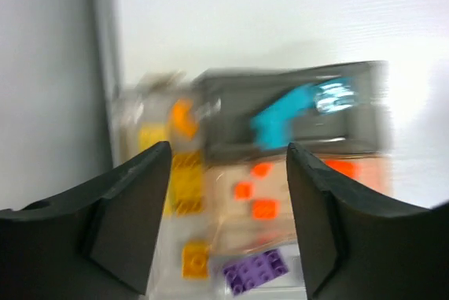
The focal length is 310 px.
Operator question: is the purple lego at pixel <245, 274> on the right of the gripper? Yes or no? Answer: yes
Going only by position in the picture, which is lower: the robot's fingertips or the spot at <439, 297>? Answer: the spot at <439, 297>
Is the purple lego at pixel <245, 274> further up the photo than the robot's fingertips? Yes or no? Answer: no
